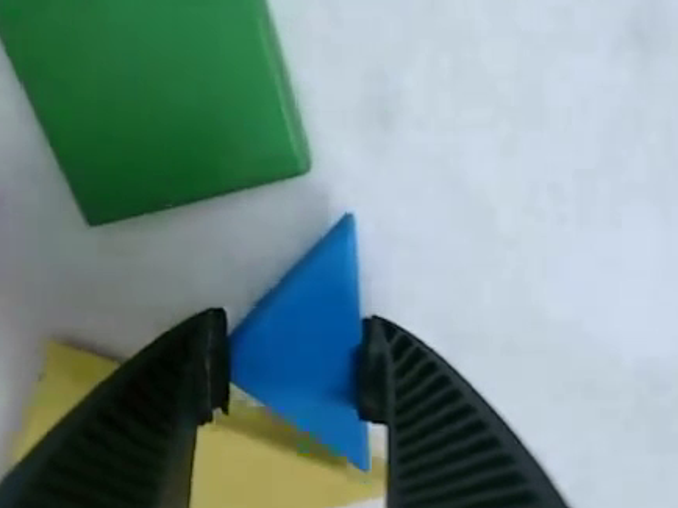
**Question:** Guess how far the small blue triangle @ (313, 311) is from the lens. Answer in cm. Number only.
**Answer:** 11.6

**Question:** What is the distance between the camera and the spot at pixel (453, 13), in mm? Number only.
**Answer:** 102

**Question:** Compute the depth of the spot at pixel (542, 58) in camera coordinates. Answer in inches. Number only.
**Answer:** 4.1

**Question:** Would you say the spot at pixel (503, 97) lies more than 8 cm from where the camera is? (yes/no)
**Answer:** yes

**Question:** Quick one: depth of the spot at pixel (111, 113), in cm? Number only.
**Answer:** 10.0

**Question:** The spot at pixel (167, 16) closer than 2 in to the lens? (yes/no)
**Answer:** no

